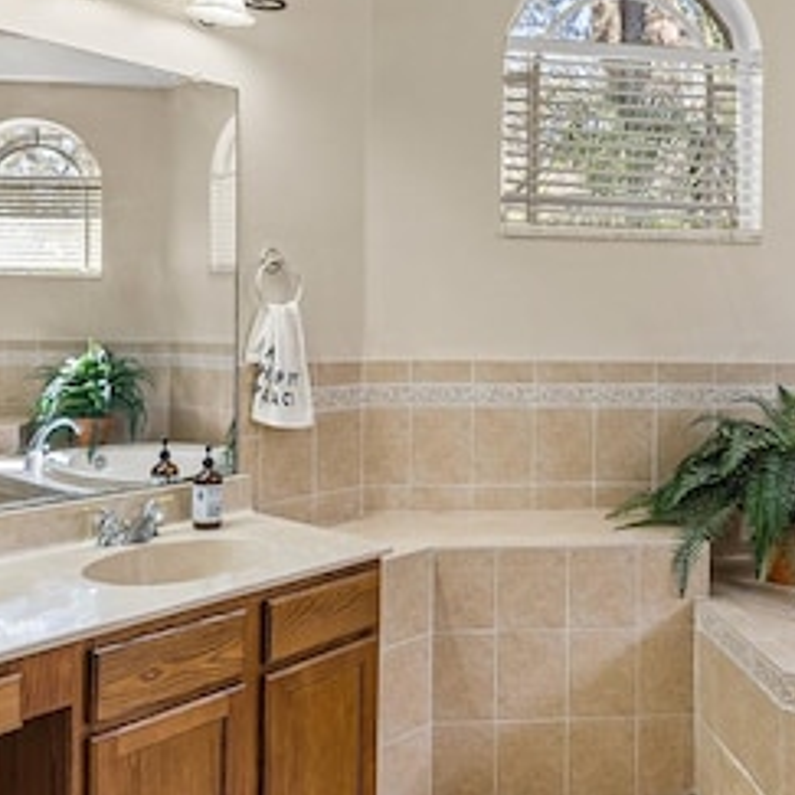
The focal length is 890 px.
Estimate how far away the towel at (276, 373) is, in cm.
239.1
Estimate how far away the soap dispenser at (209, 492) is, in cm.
215.4
